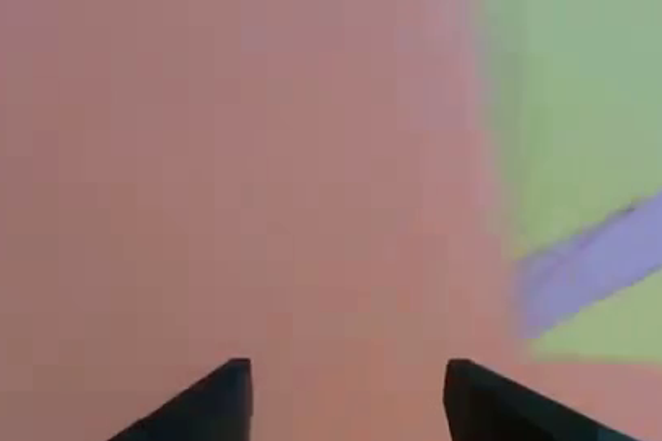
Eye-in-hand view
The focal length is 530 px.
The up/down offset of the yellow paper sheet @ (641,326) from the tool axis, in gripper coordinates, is 1.1 in down.
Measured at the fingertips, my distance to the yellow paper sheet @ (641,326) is 6.6 in.
